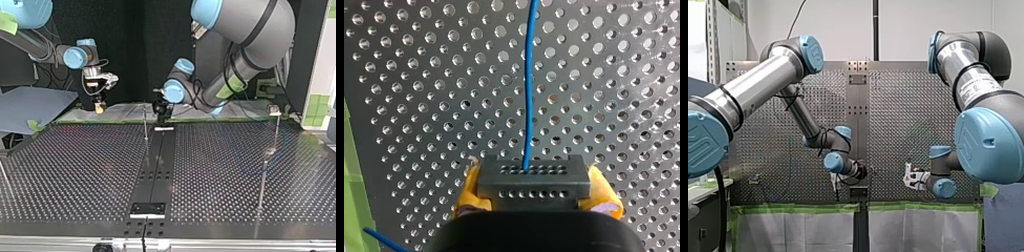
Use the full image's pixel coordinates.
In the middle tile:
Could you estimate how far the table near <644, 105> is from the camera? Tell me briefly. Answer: Relative to the camera, the table near <644, 105> sits at a depth of 271 mm.
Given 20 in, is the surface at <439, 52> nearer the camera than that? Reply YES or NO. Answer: YES
